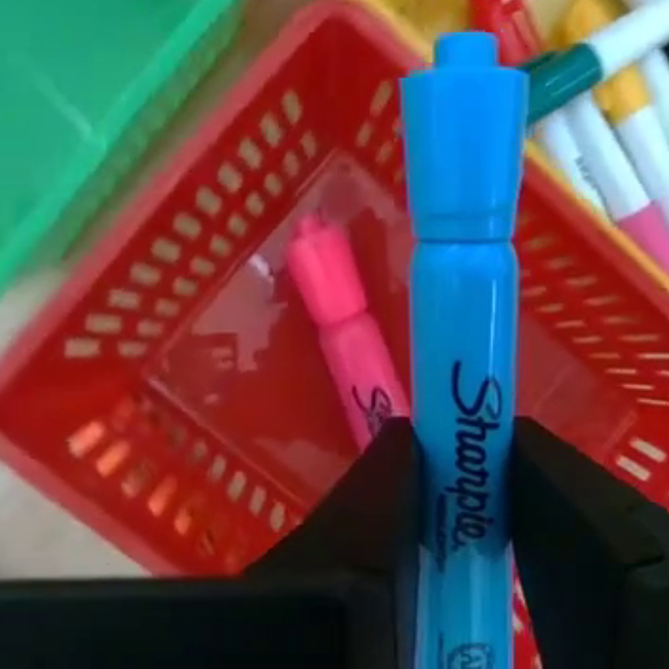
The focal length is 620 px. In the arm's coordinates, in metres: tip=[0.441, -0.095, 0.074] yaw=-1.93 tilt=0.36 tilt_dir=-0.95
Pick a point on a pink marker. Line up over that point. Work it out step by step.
Pink marker: at (347, 338)
Going straight down, the gripper lands at: (391, 390)
Offset right in the picture ~ -0.012 m
Offset up in the picture ~ 0.015 m
Picture right, in the arm's axes = (cos(yaw), sin(yaw)) = (cos(-1.93), sin(-1.93)) = (-0.352, -0.936)
Picture up, in the arm's axes = (-sin(yaw), cos(yaw)) = (0.936, -0.352)
Move = offset right * picture right + offset up * picture up = -0.012 * (-0.352, -0.936) + 0.015 * (0.936, -0.352) = (0.018, 0.006) m
Goal = tip + move = (0.441, -0.095) + (0.018, 0.006) = (0.459, -0.089) m
Distance to move = sqrt(0.018**2 + 0.006**2) = 0.019 m
Lined up already (within 0.02 m)? 0.019 < 0.02, so yes
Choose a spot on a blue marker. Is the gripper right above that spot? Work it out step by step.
Blue marker: at (463, 311)
Going straight down, the gripper lands at: (391, 390)
Offset right in the picture ~ -0.007 m (as if seen from straight overhead; perspective puts the point's pixel right of the landing spot)
Offset up in the picture ~ 0.023 m
Picture right, in the arm's axes = (cos(yaw), sin(yaw)) = (cos(-1.93), sin(-1.93)) = (-0.352, -0.936)
Picture up, in the arm's axes = (-sin(yaw), cos(yaw)) = (0.936, -0.352)
Move = offset right * picture right + offset up * picture up = -0.007 * (-0.352, -0.936) + 0.023 * (0.936, -0.352) = (0.024, -0.002) m
Goal = tip + move = (0.441, -0.095) + (0.024, -0.002) = (0.465, -0.097) m
Distance to move = sqrt(0.024**2 + (-0.002)**2) = 0.024 m
Lined up (within 0.02 m)? 0.024 >= 0.02, so no
